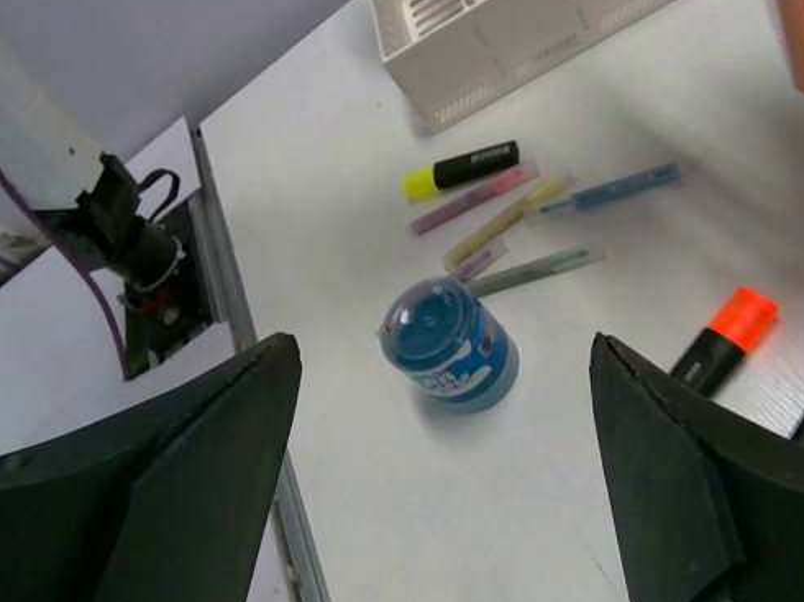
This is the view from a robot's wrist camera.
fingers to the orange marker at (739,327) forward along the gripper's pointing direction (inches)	4.8
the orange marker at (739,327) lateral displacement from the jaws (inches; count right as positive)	6.0
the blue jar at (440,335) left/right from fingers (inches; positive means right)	-0.5
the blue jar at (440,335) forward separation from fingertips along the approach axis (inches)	5.1
